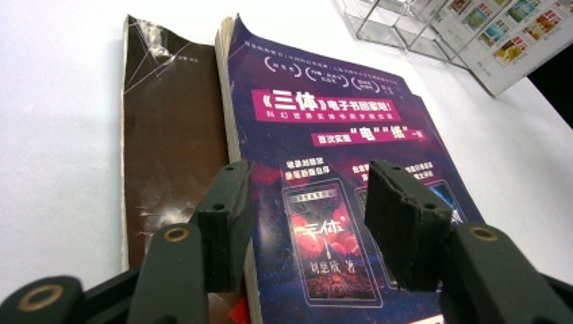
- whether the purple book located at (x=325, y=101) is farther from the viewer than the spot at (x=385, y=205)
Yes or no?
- yes
